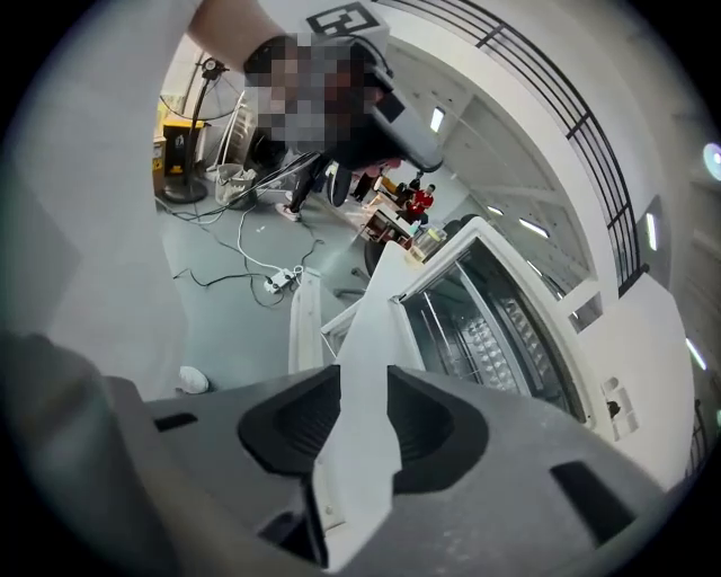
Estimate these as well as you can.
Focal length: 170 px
the oven near column 483, row 328 or the point at column 450, row 249 nearer camera:
The point at column 450, row 249
the point at column 339, row 268 or the point at column 229, row 248 nearer camera:
The point at column 229, row 248
the point at column 335, row 213 or the point at column 272, row 277 nearer camera:
The point at column 272, row 277
the point at column 382, row 231 or the point at column 273, row 369 nearer camera:
The point at column 273, row 369
est. distance the oven near column 483, row 328 to the point at column 382, row 231:
2368 mm
